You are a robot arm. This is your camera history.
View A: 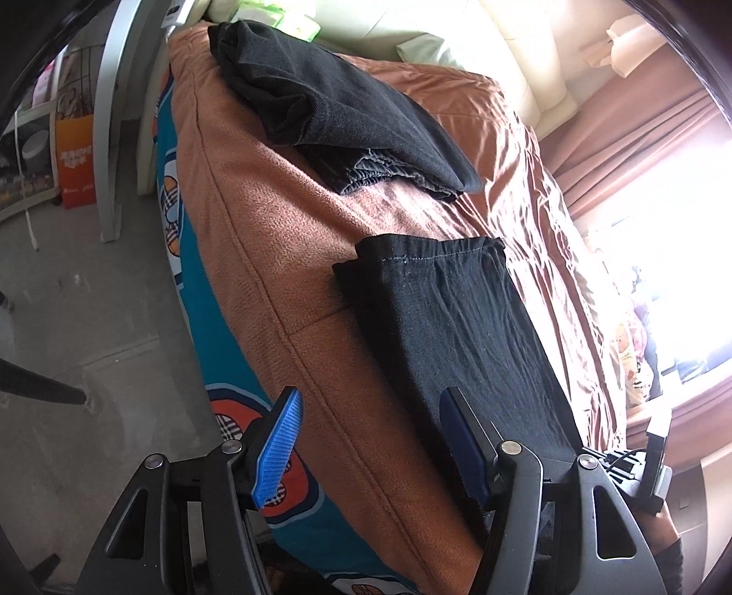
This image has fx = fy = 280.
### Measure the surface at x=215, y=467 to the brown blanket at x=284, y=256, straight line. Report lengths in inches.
4.0 in

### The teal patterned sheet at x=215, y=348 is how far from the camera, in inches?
8.6 in

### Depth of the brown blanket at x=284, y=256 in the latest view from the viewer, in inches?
5.3 in

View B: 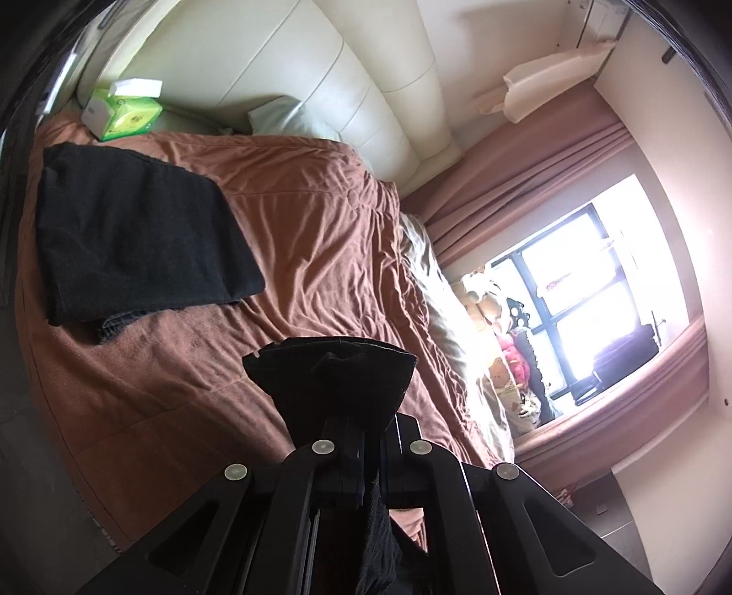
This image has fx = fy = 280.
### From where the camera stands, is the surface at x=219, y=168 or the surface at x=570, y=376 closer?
the surface at x=219, y=168

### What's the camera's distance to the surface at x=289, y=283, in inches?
19.0 in

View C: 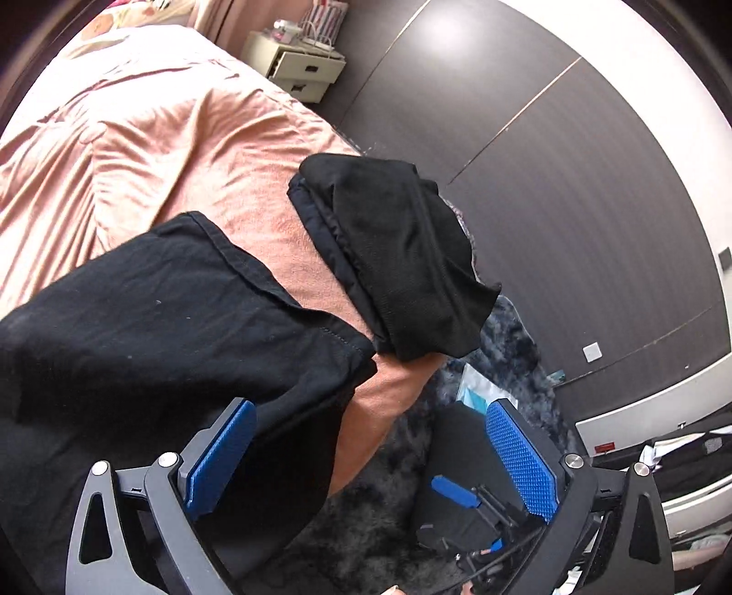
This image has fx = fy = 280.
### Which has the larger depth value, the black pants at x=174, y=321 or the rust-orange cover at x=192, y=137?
the rust-orange cover

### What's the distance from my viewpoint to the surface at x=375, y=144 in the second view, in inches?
38.2 in

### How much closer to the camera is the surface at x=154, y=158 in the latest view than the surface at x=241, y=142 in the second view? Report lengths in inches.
6.8 in

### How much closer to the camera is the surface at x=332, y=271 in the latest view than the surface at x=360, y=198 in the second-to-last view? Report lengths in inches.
13.4 in

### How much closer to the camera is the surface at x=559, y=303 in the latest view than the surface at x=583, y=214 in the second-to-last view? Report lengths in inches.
29.9 in

